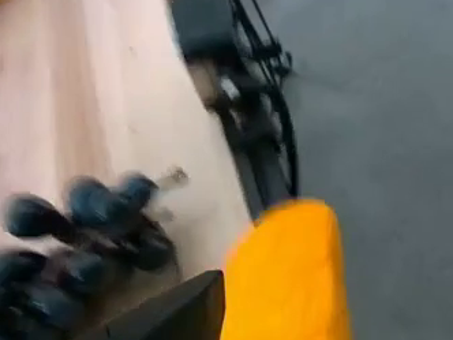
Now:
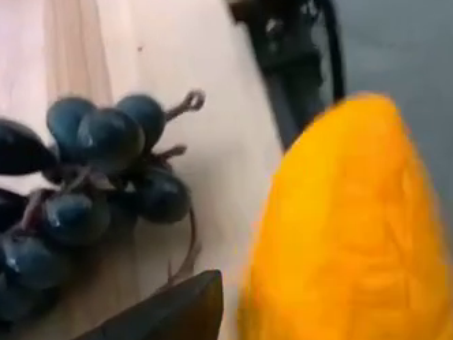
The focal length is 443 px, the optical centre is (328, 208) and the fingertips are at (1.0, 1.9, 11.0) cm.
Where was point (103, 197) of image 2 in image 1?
[107, 254]
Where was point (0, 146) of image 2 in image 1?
[33, 219]
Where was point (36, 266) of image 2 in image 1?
[59, 309]
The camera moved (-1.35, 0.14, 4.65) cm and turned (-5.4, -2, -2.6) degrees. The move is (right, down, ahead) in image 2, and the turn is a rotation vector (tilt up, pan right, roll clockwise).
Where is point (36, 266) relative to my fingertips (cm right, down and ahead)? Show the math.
In image 1: (59, 309)
Lens distortion: small
Without the rotation = (59, 309) rotated by (5.4, 2, 2.6) degrees = (80, 253)
Parallax in x = 80 - 36 = 44 px
Pixels from centre = 80 - 328 = -248 px
Depth = (focal length · move right - pixels from centre · move ahead) / parallax = (443 · (-1.35) - (-248) · 4.65) / 44 = (-598.05 - (-1153.2)) / 44 = 555.15 / 44 = 12.6 cm
Right of the camera = (x - centre x) · depth / focal length = (36 - 328) · 12.6 / 443 = -8.3 cm
Down from the camera = (y - centre y) · depth / focal length = (266 - 208) · 12.6 / 443 = 1.6 cm
Offset = (right, down, depth) - fingertips = (-8.3, 1.6, 12.6) - (1.0, 1.9, 11.0) = (-9.3, -0.3, 1.6) cm
Would closing now pinch that exact spot? no
